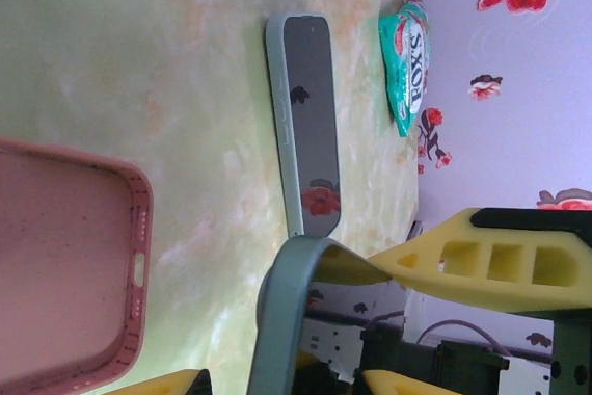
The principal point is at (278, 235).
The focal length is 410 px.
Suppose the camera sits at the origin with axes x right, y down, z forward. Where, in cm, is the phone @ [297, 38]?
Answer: (1.1, -11.2, 23.2)
